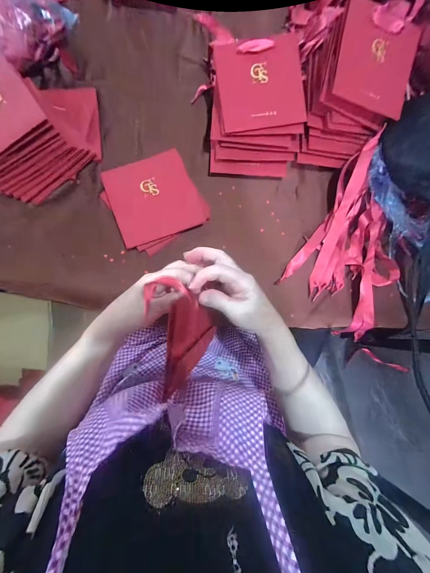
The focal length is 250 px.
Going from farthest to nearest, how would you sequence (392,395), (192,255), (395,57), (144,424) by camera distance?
(392,395) → (395,57) → (192,255) → (144,424)

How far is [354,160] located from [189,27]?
16.60 inches

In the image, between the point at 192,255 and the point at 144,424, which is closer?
the point at 144,424

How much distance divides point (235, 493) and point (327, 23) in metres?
0.676

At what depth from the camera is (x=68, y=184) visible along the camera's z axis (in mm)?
430

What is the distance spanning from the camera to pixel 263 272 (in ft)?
1.468

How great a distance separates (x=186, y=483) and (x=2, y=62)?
0.582 m

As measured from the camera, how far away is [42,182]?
41.1 cm

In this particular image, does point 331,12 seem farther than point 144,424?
Yes

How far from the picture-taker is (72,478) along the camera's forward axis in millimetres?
200

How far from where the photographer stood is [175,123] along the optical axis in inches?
18.60

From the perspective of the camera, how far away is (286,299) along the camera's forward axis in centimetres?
44.6

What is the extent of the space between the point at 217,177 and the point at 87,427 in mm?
425

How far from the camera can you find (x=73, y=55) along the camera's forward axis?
456mm

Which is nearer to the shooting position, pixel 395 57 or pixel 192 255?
pixel 192 255

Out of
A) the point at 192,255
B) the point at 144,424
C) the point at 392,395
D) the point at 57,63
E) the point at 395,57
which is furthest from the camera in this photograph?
the point at 392,395

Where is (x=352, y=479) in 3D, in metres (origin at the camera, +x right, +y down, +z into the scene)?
(0.145, 0.204, 0.261)

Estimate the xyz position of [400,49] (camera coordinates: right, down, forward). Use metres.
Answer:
(0.301, -0.385, 0.402)

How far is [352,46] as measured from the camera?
38.6 centimetres

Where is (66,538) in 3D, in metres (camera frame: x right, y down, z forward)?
(-0.096, 0.163, 0.159)

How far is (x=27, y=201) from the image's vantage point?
41.8 centimetres

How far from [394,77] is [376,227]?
0.243m

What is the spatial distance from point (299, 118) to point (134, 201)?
12.40 inches
